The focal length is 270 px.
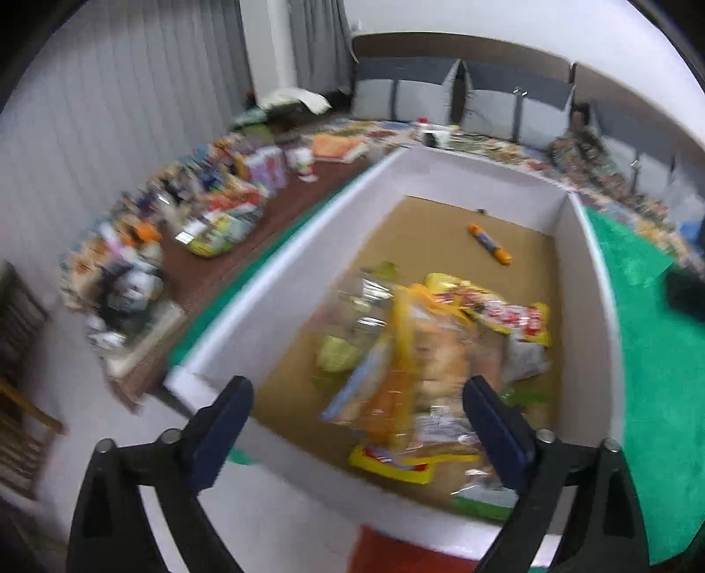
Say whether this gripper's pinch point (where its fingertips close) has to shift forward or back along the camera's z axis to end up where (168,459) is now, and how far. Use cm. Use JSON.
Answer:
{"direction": "back", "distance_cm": 7.9}

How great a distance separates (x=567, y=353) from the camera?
23.0 centimetres

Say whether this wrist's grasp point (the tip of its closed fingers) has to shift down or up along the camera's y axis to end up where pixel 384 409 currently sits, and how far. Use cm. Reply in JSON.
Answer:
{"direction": "down", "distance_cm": 4.3}

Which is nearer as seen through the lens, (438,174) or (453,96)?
(438,174)

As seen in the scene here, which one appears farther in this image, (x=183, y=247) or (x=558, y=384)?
(x=183, y=247)

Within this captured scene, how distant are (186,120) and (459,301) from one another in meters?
2.81

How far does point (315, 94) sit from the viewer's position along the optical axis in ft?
3.59

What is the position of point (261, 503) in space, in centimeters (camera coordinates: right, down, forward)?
(-32.0, 67.5, 69.3)

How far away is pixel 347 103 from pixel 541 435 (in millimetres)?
1749

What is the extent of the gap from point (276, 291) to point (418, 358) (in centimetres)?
13.6

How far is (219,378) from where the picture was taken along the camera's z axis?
0.20 meters

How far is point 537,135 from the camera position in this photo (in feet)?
2.77

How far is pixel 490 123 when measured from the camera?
0.94m

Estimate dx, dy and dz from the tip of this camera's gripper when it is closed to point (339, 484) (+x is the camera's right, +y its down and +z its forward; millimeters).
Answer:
(-8, 56, -16)

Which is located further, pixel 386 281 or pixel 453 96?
pixel 453 96

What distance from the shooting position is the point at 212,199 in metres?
0.53

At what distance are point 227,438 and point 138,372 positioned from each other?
0.47 m

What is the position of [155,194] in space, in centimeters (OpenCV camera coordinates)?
(-50.4, -27.3, 50.4)

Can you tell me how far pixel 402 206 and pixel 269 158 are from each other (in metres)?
0.42

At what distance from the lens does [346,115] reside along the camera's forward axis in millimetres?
1309

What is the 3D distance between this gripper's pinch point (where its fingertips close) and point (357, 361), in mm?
78

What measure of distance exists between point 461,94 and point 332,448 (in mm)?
1503

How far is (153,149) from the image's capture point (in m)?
1.62

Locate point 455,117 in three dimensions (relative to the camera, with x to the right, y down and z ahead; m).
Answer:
(0.495, -0.930, 1.057)

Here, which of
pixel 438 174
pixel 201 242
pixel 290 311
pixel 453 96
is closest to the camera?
pixel 290 311

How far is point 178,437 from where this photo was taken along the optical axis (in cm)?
6.3

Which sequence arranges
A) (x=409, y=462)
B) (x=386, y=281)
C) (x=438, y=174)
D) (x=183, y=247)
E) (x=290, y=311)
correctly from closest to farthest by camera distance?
(x=409, y=462), (x=386, y=281), (x=290, y=311), (x=438, y=174), (x=183, y=247)
